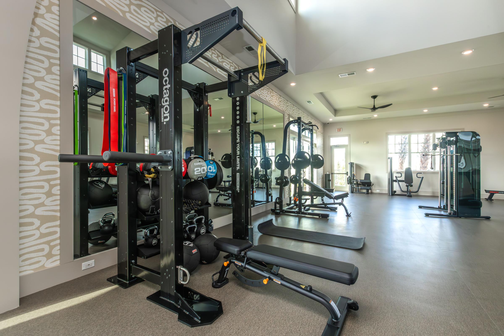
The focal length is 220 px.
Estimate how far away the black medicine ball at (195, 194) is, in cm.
251.0
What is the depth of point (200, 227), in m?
2.79
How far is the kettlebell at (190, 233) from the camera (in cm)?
263.5
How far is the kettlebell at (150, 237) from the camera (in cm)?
261.3
